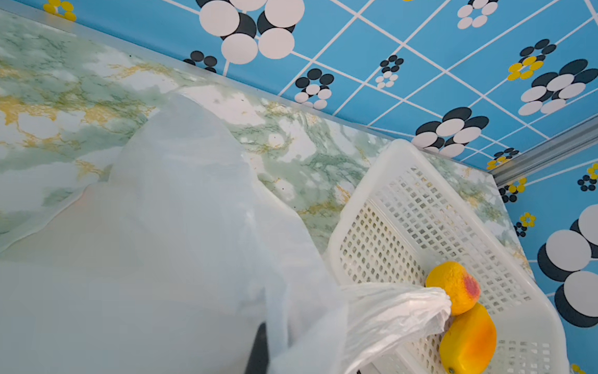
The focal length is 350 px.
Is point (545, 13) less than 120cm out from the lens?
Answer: yep
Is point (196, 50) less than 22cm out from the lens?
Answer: nope
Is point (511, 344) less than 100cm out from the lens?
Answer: yep
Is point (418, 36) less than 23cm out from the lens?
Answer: nope
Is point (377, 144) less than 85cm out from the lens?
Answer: yep
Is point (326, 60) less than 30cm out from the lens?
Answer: nope
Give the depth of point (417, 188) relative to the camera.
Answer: around 54.8cm
